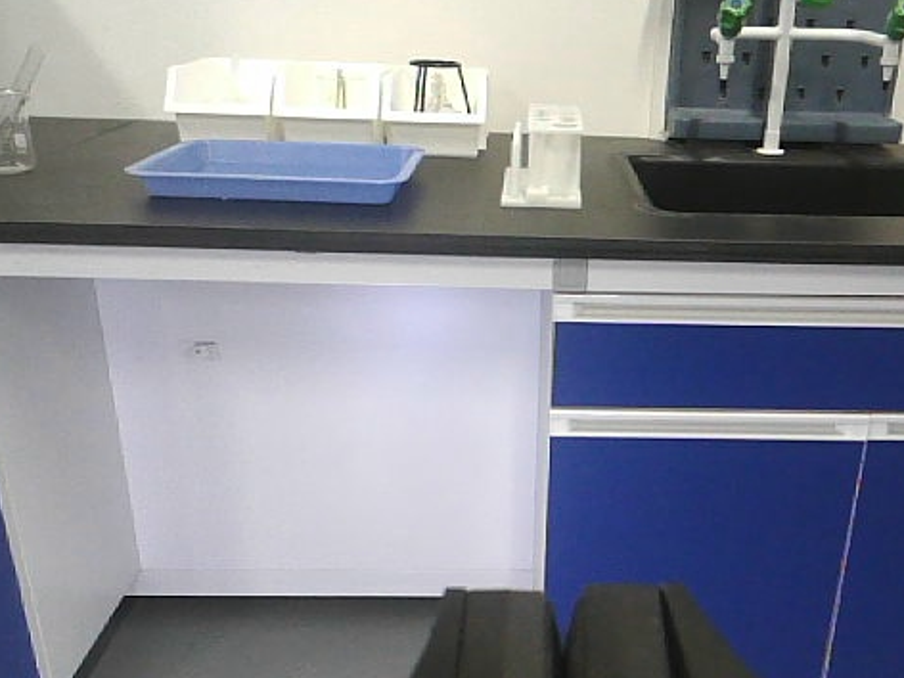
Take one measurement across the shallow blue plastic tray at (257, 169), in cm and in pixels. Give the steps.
Actual span ≈ 32.8 cm
Endpoints: (131, 165), (410, 175)
Span in pixels = √((410 − 131)² + (175 − 165)²) = 279 px
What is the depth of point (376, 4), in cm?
161.6
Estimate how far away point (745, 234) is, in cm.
106.7
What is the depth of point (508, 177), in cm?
128.6
